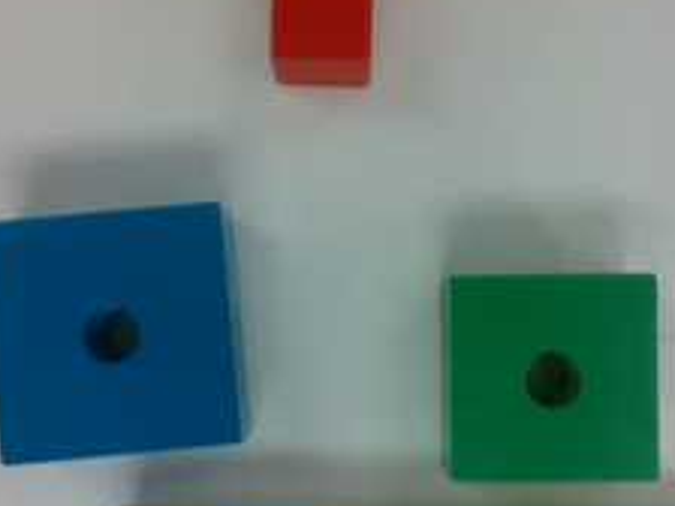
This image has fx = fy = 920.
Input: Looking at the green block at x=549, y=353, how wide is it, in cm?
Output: 5.9 cm
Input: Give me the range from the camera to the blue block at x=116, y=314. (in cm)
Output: 28.4 cm
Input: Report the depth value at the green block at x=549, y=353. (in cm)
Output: 28.3 cm
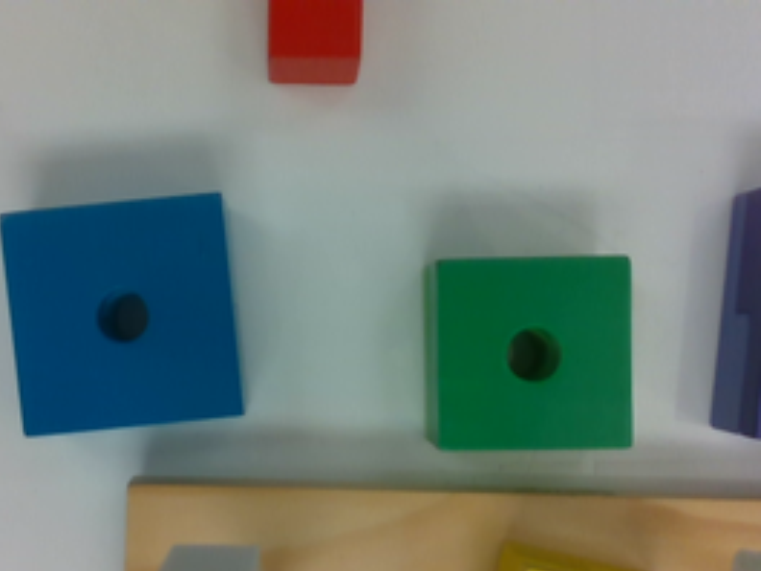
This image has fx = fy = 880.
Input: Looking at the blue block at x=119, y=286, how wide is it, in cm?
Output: 6.8 cm
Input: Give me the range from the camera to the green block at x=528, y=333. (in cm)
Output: 29.2 cm
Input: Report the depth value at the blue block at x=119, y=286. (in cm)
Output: 27.4 cm
